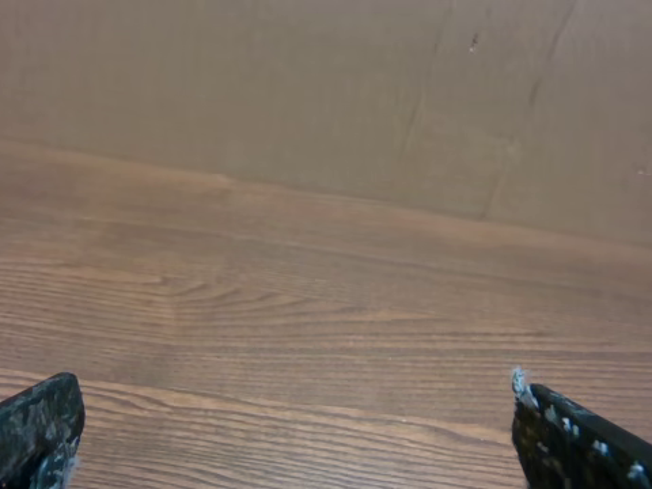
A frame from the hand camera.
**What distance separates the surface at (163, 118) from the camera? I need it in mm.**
577 mm

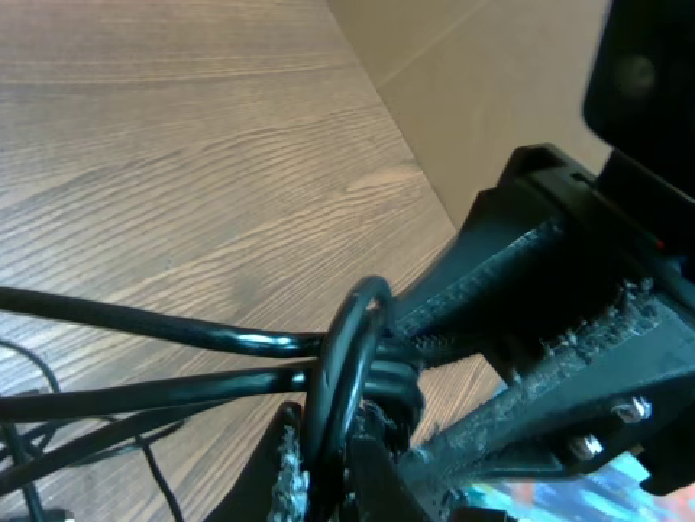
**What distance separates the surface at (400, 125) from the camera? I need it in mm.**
918 mm

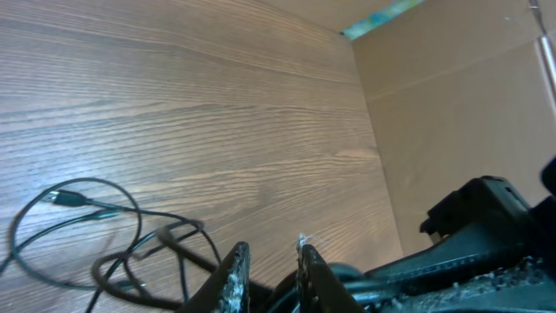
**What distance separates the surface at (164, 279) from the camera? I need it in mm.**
382 mm

